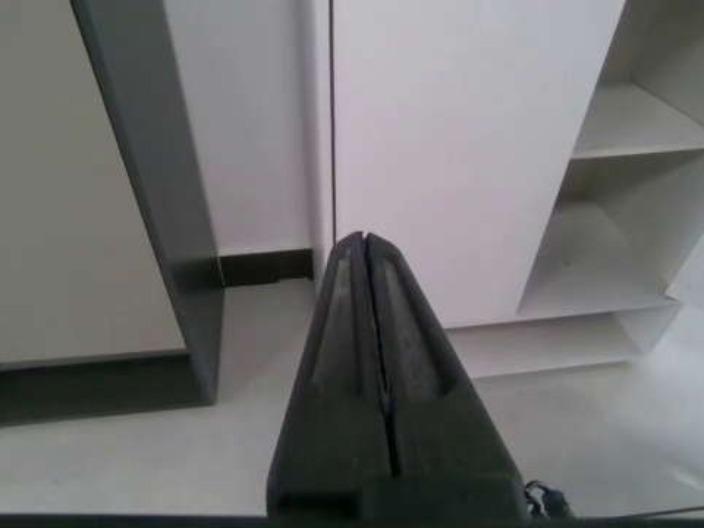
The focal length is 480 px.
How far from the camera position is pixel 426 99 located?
0.463m

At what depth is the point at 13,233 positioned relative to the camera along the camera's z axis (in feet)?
1.581

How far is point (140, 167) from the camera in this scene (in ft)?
1.548

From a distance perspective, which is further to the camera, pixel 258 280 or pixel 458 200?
pixel 258 280

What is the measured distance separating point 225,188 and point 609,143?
573 millimetres

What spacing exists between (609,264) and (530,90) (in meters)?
0.412

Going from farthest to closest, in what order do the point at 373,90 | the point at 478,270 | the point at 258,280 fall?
the point at 258,280, the point at 478,270, the point at 373,90

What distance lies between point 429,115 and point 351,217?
0.452 feet

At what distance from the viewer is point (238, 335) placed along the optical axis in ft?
2.785

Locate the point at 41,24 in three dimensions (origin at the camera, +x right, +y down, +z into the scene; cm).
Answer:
(-24.7, -19.1, 36.8)

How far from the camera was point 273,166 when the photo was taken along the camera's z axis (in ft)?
2.617

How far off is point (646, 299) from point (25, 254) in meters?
0.815

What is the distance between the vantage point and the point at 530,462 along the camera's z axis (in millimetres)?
699

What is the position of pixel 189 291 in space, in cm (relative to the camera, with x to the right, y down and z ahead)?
(-22.0, 3.7, 63.7)

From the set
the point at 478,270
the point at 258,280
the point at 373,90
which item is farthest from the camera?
the point at 258,280

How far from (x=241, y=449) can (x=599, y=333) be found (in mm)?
608

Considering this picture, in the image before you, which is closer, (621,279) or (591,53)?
(591,53)

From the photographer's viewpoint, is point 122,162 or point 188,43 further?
point 188,43

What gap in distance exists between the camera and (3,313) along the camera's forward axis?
1.796 ft

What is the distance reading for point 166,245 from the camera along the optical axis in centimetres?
54.0

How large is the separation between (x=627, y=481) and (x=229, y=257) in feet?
2.392

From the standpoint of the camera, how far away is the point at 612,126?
25.88 inches

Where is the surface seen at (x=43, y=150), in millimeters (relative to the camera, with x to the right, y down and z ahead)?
(-288, -106, 431)
